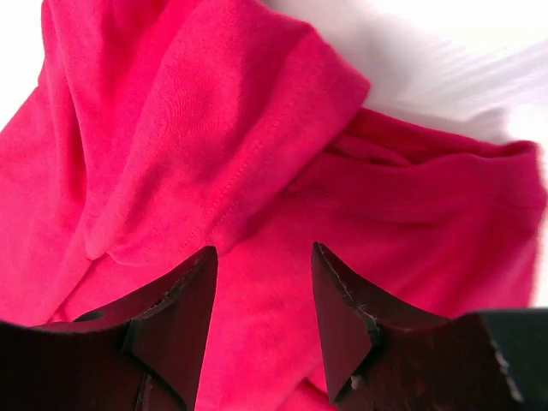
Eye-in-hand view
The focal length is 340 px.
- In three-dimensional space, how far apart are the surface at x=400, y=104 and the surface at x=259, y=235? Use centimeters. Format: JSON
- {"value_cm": 9.0}
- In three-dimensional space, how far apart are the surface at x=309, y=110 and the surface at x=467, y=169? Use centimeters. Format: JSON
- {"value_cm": 6.7}
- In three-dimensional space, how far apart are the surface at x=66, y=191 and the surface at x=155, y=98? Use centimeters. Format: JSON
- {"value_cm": 11.8}
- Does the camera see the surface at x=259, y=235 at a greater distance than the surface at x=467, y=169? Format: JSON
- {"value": true}
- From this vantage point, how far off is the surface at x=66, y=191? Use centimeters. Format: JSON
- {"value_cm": 20.3}
